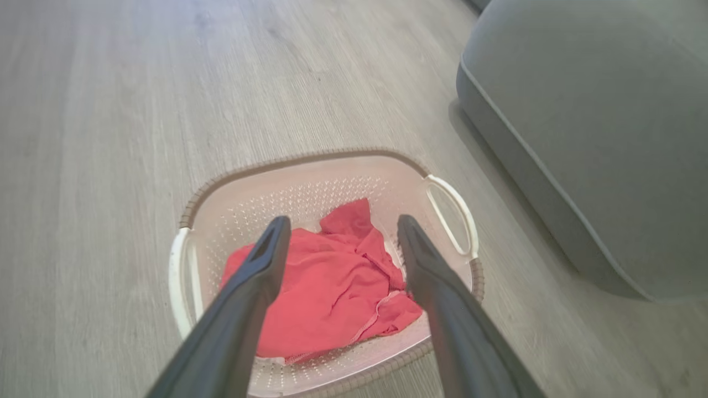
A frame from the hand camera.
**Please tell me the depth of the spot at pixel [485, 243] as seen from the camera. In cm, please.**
Approximately 51.8 centimeters.

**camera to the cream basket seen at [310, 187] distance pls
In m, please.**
Approximately 0.380 meters.

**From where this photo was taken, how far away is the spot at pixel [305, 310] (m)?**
Approximately 0.327 meters.

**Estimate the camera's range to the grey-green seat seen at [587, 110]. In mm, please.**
Approximately 393 millimeters.

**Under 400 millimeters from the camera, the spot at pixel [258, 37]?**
No.

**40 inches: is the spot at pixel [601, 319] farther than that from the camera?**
No.

